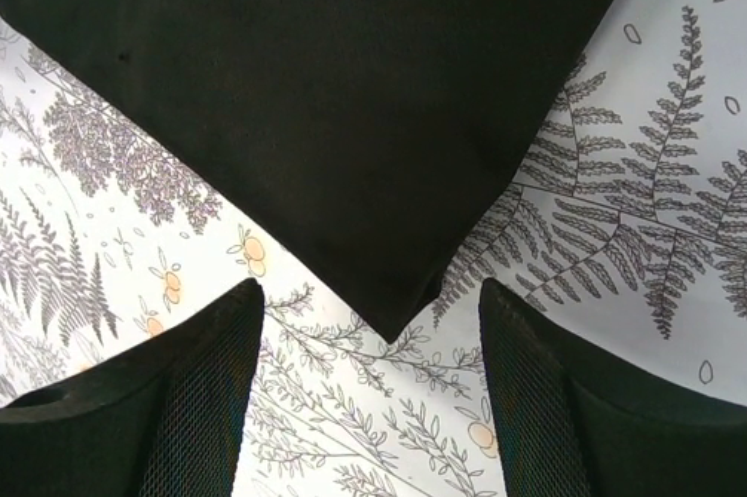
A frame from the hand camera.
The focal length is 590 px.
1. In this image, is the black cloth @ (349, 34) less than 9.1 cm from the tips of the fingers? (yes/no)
Yes.
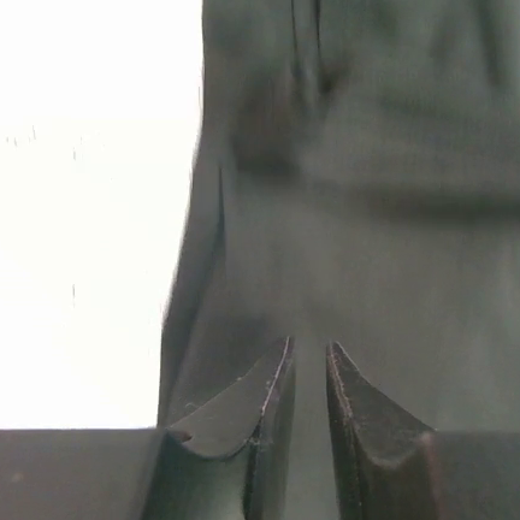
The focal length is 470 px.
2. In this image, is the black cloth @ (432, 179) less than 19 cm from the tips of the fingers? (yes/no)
Yes.
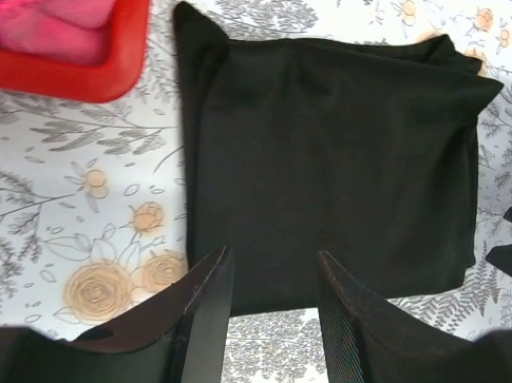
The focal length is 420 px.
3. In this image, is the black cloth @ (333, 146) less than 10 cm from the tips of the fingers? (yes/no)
No.
